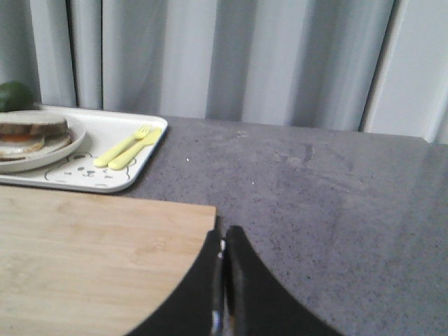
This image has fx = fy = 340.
Q1. Could you estimate how far the cutting board located at <84, 245> is from the camera? Use a full sentence.
A1. The cutting board located at <84, 245> is at a depth of 0.344 m.

Q2. Could you estimate how far the spot at pixel <212, 226> is from the camera? Use a full sentence.
A2. The spot at pixel <212, 226> is at a depth of 0.382 m.

Q3. Could you estimate how far the spot at pixel <27, 176> is from the camera? Use a full sentence.
A3. The spot at pixel <27, 176> is at a depth of 0.474 m.

Q4. Could you estimate how far the spot at pixel <309, 39> is from the camera? Use a full sentence.
A4. The spot at pixel <309, 39> is at a depth of 0.666 m.

